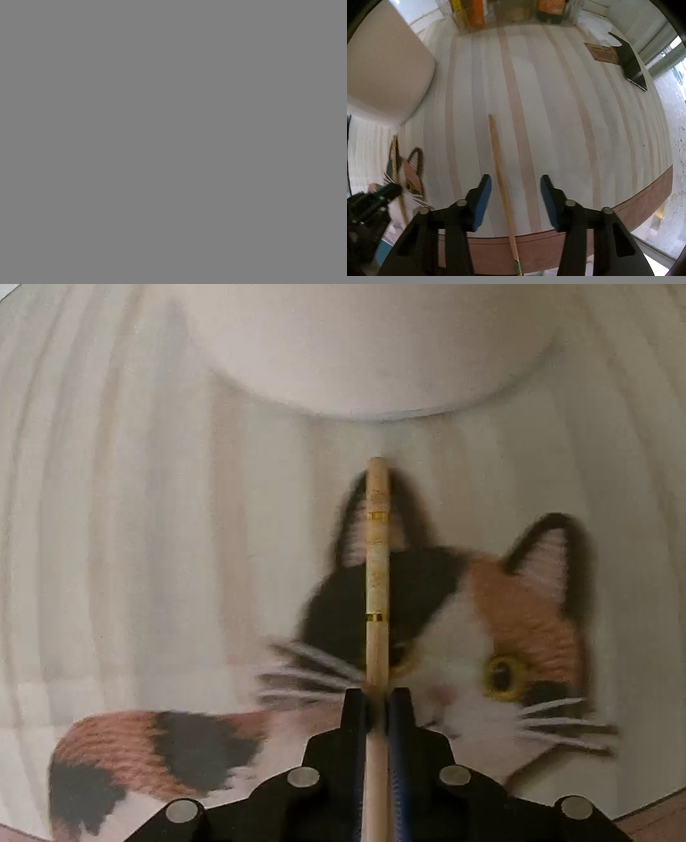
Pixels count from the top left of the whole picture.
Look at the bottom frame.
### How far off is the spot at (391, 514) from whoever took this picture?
132 millimeters.

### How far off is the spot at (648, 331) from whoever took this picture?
134 millimeters.

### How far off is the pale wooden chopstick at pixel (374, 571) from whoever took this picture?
127 millimeters.

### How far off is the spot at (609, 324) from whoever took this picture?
136 millimeters.

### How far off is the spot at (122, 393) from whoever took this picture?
157 millimeters.

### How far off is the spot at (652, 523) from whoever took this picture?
121 millimeters.

